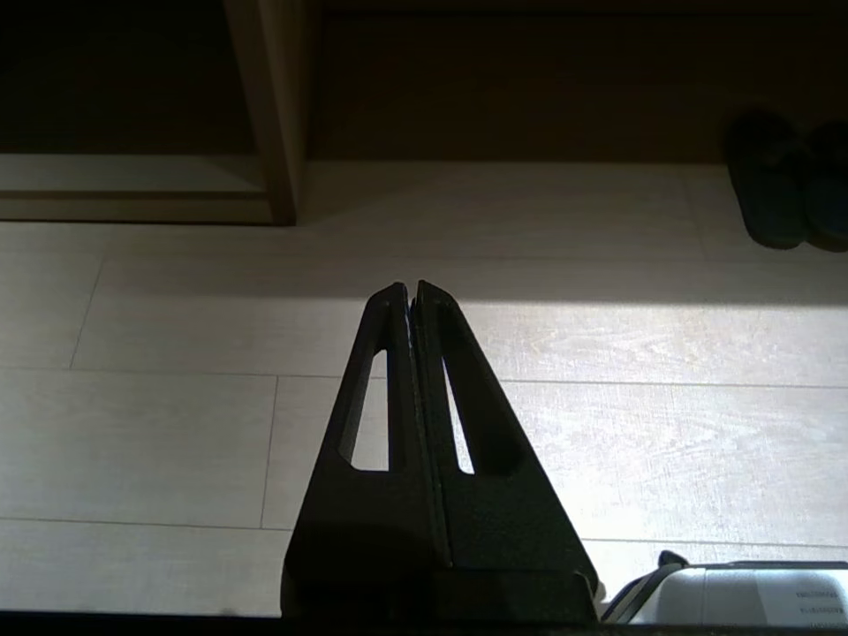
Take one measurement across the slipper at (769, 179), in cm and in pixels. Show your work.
True size ≈ 10.1 cm
Endpoints: (735, 189), (803, 171)
Size in the image = √((803 − 735)² + (189 − 171)²) = 70 px
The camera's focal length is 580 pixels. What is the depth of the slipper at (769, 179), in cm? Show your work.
Depth = focal length × true size / size in the image = 580 × 10.1 / 70 = 83.7 cm
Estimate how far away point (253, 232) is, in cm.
88.4
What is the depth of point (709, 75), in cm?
100.9
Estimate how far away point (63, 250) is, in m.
0.877
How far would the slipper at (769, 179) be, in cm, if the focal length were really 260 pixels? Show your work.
Depth = focal length × true size / size in the image = 260 × 10.1 / 70 = 37.5 cm
